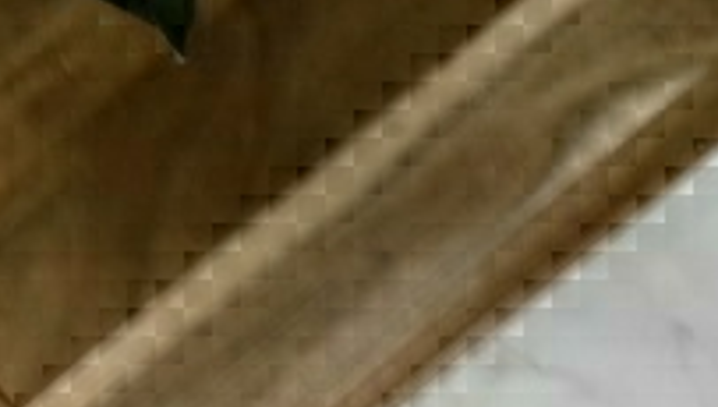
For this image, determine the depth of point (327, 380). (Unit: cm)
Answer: About 39.9 centimetres.
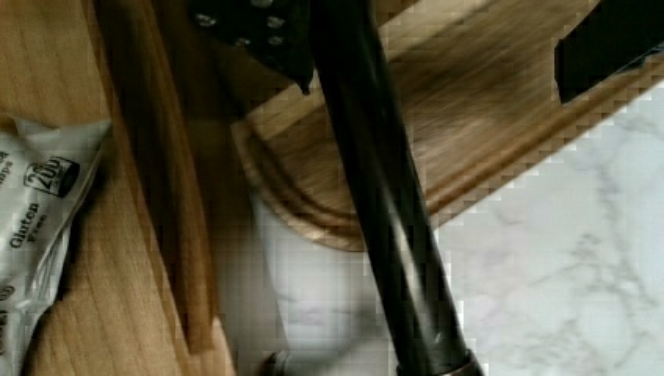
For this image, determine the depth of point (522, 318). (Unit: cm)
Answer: About 22.8 centimetres.
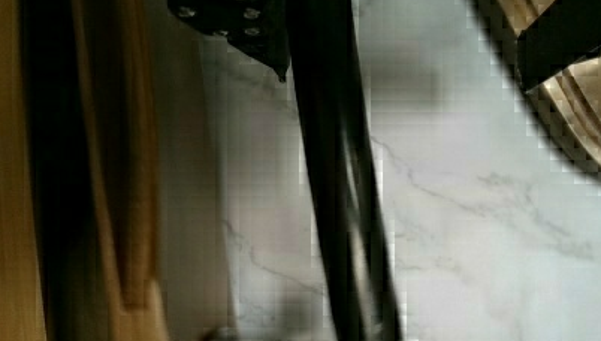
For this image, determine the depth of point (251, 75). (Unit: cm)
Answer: About 22.5 centimetres.
